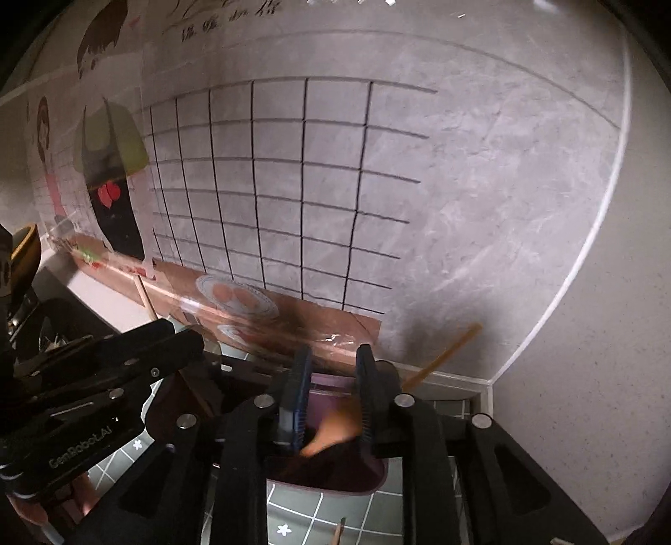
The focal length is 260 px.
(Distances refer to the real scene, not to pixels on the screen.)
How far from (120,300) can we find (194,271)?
26.6 cm

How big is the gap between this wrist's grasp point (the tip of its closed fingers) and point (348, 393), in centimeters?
8.0

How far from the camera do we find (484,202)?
14.1 centimetres

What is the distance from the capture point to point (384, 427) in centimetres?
6.9

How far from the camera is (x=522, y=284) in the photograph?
164mm

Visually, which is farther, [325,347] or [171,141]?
[325,347]

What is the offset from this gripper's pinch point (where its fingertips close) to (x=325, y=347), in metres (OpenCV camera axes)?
(-0.012, 0.032, 0.144)

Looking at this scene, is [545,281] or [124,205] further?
[124,205]

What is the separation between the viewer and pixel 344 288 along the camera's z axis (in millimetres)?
220

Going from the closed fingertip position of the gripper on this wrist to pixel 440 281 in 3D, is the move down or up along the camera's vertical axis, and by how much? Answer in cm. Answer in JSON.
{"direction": "up", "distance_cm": 3.8}

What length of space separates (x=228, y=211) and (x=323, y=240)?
8.9 cm

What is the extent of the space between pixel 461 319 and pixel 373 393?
6.15 inches

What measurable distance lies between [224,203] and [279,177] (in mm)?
61

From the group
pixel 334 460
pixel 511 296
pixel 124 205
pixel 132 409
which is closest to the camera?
pixel 132 409

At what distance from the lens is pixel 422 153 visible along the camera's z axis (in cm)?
13.5

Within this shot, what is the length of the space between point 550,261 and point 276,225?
8.59 inches

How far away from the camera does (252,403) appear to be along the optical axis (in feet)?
0.246

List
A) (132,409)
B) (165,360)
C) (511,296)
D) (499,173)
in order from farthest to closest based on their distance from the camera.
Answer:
(511,296), (499,173), (165,360), (132,409)

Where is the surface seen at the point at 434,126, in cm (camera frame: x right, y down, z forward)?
(5.8, -9.2, 12.2)

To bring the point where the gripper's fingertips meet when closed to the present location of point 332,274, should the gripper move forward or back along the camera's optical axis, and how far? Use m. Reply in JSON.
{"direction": "forward", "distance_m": 0.086}

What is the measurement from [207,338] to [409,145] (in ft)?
0.627

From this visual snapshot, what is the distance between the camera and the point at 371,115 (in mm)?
129

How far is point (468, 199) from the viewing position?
143 millimetres

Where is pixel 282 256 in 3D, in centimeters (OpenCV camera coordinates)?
(-4.6, -2.4, 21.9)

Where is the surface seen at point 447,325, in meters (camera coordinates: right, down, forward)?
(0.100, 0.037, 0.213)

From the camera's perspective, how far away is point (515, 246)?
0.491 feet

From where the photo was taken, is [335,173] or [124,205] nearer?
[335,173]
